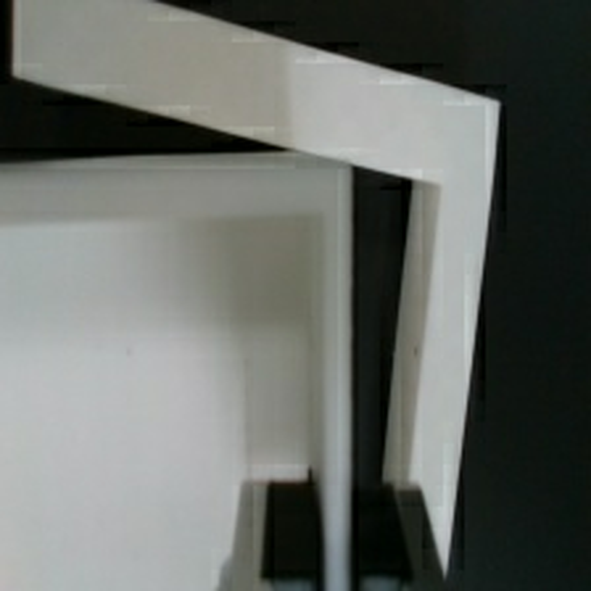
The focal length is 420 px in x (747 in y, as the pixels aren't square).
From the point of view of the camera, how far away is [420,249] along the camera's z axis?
0.570 feet

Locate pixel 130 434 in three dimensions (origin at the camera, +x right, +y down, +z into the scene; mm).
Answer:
(-58, 28, 143)

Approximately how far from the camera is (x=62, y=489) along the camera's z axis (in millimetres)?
142

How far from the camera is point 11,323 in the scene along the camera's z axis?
13.6cm

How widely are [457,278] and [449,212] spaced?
0.050 feet

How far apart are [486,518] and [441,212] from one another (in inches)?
3.95

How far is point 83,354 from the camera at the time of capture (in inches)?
5.46

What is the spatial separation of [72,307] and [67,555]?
0.162 ft

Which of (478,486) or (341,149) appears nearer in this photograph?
(341,149)

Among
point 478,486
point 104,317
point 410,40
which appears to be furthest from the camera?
point 478,486

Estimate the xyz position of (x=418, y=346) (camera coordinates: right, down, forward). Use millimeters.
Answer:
(48, 13, 169)

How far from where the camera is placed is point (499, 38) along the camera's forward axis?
18.5cm

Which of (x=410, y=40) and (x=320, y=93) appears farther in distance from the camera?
(x=410, y=40)

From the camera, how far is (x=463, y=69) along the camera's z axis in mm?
184

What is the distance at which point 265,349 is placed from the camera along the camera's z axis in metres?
0.144

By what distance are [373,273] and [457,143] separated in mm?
49

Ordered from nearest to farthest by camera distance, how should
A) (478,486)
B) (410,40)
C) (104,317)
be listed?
(104,317), (410,40), (478,486)

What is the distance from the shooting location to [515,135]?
190mm

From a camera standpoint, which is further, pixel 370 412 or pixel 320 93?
pixel 370 412

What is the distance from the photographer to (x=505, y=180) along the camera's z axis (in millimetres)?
191

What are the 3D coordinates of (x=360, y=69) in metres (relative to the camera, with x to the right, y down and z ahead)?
(0.022, -0.046, 0.153)

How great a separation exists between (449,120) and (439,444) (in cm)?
7.2

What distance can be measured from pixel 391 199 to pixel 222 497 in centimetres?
10.2
